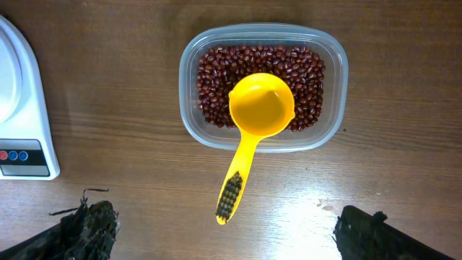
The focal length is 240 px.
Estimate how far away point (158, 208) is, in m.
0.340
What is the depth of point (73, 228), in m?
0.071
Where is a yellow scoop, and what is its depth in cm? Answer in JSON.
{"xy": [262, 105], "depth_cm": 24.0}
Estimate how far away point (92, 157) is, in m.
0.327
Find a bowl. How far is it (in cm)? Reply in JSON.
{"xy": [275, 35], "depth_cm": 21.8}
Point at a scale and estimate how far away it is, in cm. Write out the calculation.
Pixel: (27, 156)
Endpoints: (29, 46), (29, 179)
Size in the image = 179 - 46 = 133 px
Physical size ≈ 17.7 cm
Depth = focal length * physical size / size in the image = 240 * 17.7 / 133 = 31.9 cm
